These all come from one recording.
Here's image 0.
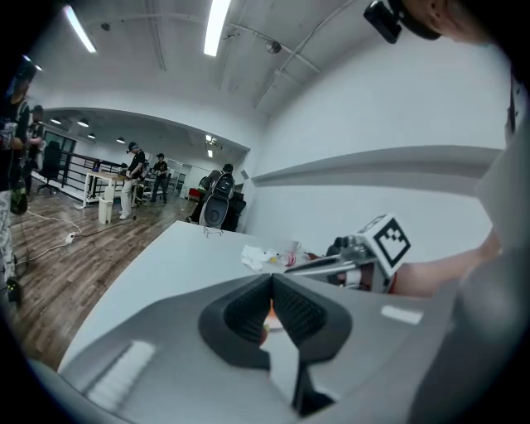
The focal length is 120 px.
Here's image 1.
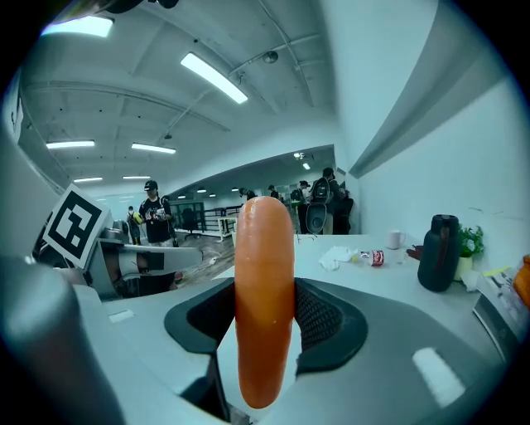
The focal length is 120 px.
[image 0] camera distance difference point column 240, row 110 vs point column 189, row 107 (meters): 0.4
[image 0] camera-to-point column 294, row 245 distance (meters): 0.8
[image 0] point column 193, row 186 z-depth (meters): 4.3
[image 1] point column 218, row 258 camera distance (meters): 2.4
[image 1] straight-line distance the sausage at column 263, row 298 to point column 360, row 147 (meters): 1.6
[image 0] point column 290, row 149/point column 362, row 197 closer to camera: point column 362, row 197
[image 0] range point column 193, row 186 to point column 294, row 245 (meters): 4.8
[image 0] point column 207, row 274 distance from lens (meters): 0.4
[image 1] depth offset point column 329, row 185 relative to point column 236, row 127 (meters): -1.5
